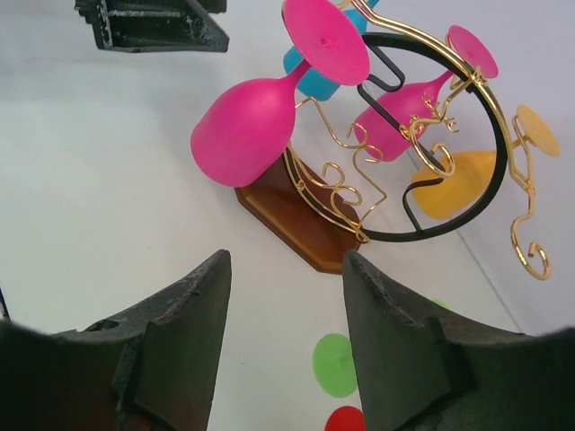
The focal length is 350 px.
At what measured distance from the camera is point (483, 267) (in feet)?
2.32

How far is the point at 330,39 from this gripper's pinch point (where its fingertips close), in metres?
0.17

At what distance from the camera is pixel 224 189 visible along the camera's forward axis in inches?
18.76

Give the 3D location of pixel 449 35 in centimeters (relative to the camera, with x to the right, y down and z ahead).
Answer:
(17.3, -19.5, 37.7)

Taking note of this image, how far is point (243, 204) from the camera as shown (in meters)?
0.48

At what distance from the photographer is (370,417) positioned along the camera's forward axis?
101 millimetres

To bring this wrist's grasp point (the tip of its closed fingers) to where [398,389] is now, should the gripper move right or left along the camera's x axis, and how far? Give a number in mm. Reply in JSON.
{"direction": "right", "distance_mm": 25}

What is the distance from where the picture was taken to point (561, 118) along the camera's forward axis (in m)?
0.56

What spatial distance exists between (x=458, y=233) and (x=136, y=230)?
0.61 metres

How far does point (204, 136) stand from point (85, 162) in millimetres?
175

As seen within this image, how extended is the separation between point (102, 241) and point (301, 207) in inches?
10.31

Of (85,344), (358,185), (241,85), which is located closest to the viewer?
(85,344)

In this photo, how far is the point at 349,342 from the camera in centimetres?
46.5

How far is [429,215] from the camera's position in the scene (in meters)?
0.51

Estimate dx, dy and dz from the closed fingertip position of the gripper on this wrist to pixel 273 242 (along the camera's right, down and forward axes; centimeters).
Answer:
(-2.1, 2.1, 32.9)

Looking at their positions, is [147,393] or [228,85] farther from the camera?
[228,85]

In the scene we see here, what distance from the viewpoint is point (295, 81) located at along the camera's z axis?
11.18 inches

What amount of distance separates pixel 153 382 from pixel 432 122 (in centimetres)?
36.2

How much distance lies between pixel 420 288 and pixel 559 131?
0.34 meters

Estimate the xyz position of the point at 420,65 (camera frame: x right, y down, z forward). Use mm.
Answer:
(265, -306, 714)

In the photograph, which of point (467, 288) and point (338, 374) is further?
point (467, 288)

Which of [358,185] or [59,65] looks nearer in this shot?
[59,65]

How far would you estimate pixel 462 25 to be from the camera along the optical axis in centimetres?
63.6

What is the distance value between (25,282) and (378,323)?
353 millimetres

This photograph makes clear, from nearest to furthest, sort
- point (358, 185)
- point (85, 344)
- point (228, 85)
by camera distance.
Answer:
point (85, 344), point (228, 85), point (358, 185)

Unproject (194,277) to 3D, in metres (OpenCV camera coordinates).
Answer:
(-0.030, 0.019, 0.108)

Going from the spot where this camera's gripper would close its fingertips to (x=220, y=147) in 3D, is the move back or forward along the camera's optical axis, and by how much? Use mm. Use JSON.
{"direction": "forward", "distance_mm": 159}
